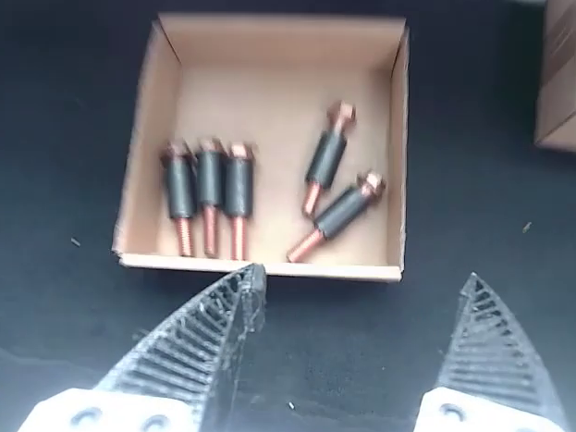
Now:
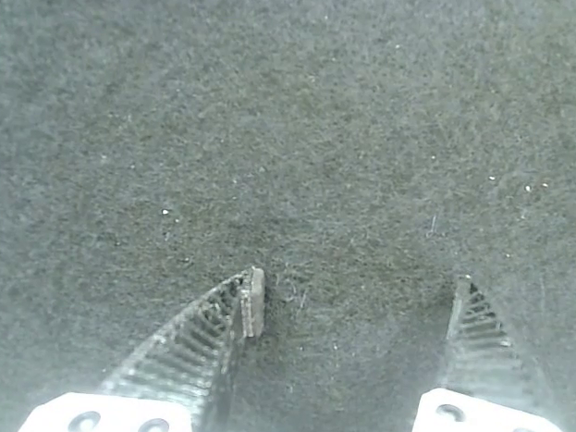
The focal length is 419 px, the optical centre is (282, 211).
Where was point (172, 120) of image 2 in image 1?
out of view
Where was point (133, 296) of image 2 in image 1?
out of view
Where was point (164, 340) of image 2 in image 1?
moved
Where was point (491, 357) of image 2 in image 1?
moved
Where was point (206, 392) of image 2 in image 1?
moved
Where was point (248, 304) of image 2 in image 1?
moved
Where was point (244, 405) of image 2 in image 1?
out of view
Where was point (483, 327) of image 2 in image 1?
moved
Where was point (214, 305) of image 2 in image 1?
moved
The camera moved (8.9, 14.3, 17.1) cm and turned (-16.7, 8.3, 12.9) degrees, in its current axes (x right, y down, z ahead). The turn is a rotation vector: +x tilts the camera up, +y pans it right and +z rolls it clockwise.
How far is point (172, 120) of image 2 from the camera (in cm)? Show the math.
Same point in image 1: out of view, so can't triangulate
Depth by eye: about 13.1 cm
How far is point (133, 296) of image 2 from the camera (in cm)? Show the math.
Same point in image 1: out of view, so can't triangulate
Depth by eye: about 13.0 cm
